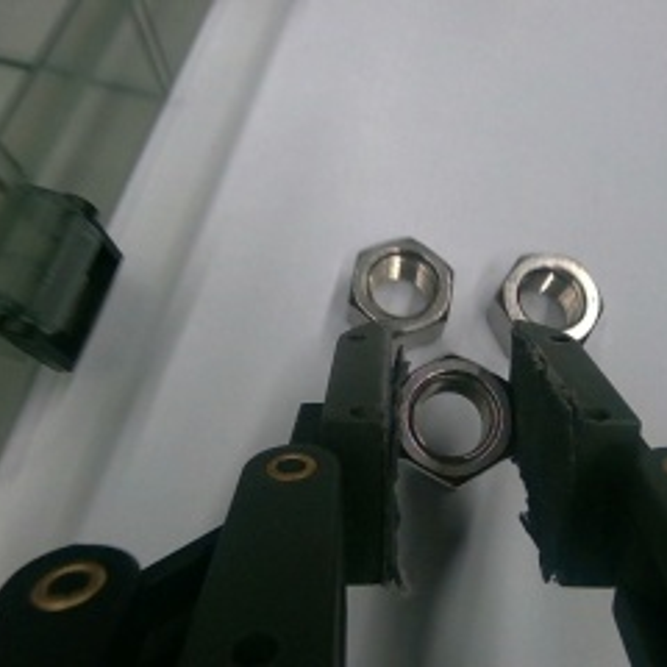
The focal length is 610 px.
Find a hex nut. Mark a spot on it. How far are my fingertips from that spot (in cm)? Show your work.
Where the fingertips would meet: pixel (451, 374), depth: about 11.4 cm
Hex nut: pixel (451, 373), depth: about 9.7 cm
Forward = object depth - fingertip depth = 9.7 - 11.4 = -1.7 cm
Right of the fingertips: about -0.1 cm
Down from the fingertips: about -0.1 cm
Straight-line distance = sqrt(forward^2 + right^2 + down^2) = sqrt((-1.7)^2 + (-0.1)^2 + (-0.1)^2) = 1.7 cm
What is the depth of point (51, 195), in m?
0.100
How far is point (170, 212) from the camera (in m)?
0.138
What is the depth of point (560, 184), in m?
0.150
